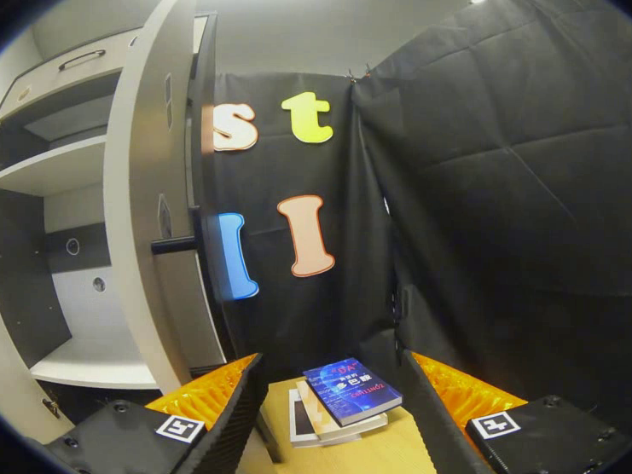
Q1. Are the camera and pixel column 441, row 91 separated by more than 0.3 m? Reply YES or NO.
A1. YES

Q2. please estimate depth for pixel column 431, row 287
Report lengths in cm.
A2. 74.6 cm

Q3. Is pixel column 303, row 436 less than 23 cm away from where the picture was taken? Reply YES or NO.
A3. NO

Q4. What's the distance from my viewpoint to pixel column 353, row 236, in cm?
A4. 91.4 cm

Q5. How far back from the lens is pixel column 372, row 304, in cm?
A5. 88.5 cm

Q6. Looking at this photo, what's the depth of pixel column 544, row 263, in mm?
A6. 413 mm

